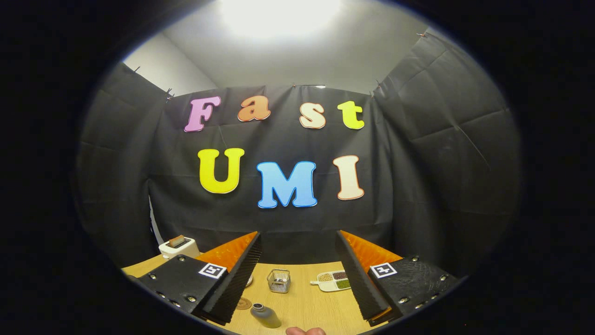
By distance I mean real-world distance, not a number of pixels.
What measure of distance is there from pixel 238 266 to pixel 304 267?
2.455ft

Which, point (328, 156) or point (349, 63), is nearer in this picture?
point (328, 156)

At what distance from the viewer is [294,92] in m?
1.00

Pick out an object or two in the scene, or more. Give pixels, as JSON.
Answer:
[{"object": "tabletop", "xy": [306, 303]}, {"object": "bottle", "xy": [266, 316]}, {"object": "small round coaster", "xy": [242, 304]}, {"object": "small wire basket", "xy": [279, 280]}, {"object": "toaster", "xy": [177, 246]}]

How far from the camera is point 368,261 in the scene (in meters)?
0.09

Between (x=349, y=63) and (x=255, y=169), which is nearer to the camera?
(x=255, y=169)

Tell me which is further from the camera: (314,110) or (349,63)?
(349,63)

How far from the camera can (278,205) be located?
845 mm

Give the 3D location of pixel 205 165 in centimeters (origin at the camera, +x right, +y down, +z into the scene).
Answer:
(-61.6, -6.0, 84.3)

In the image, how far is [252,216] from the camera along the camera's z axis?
82.0 cm

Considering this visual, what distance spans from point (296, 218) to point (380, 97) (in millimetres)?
1174

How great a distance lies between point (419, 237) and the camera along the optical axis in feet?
1.78

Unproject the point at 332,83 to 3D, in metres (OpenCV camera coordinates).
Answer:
(0.448, -1.511, 1.821)

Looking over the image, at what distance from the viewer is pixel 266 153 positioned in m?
0.89

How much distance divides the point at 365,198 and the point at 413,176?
33.9 centimetres

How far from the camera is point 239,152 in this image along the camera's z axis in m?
0.88

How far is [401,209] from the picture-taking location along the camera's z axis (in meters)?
0.74

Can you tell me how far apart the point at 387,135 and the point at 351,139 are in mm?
278
